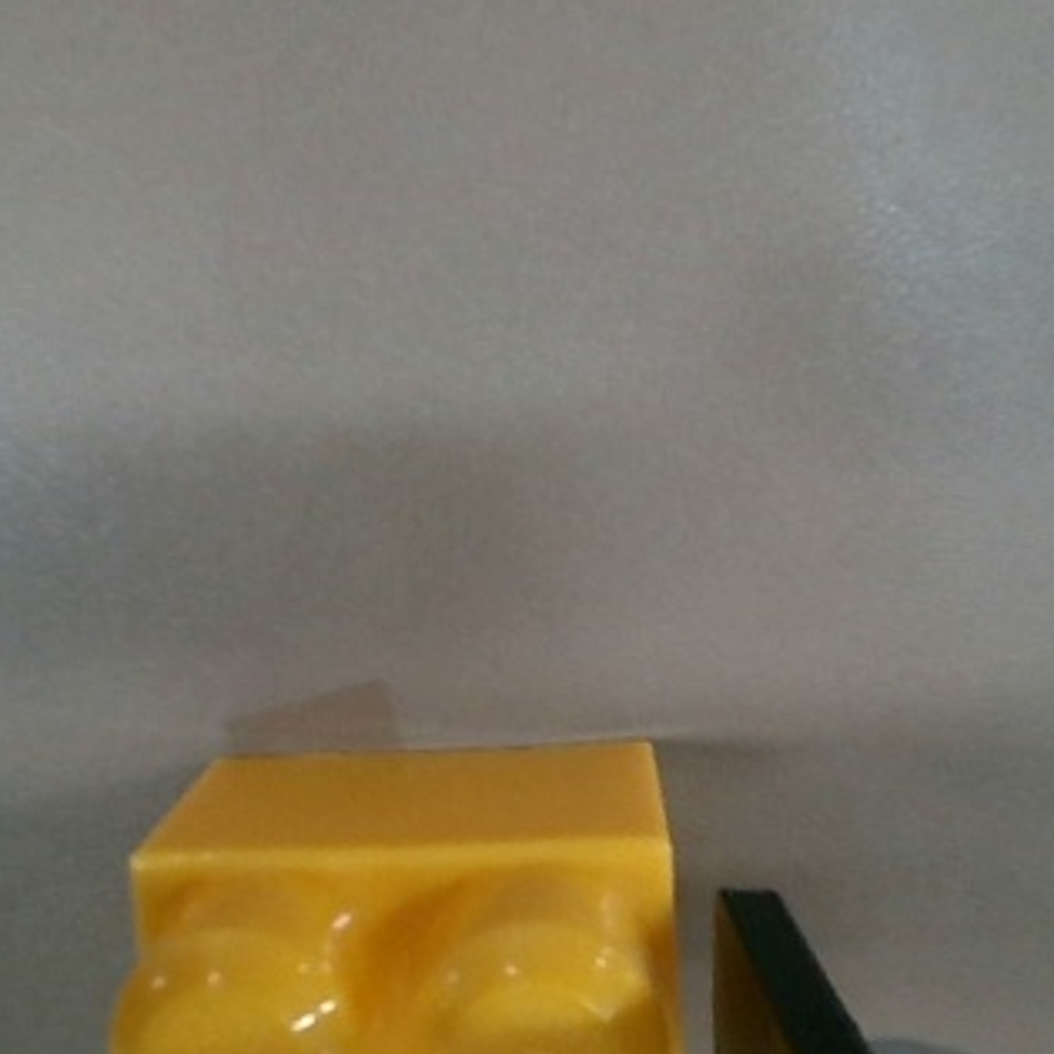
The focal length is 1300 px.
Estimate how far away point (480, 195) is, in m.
0.177
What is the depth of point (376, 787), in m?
0.168
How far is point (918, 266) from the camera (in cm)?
17.3
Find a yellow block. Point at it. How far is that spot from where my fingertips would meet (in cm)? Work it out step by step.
Where the fingertips would meet: at (337, 919), depth ≈ 16.4 cm
Yellow block: at (433, 931), depth ≈ 14.4 cm
Forward = object depth - fingertip depth = 14.4 - 16.4 = -2.0 cm
Right of the fingertips ≈ 1.2 cm
Down from the fingertips ≈ -0.6 cm
Straight-line distance = sqrt(forward^2 + right^2 + down^2) = sqrt((-2.0)^2 + 1.2^2 + (-0.6)^2) = 2.4 cm
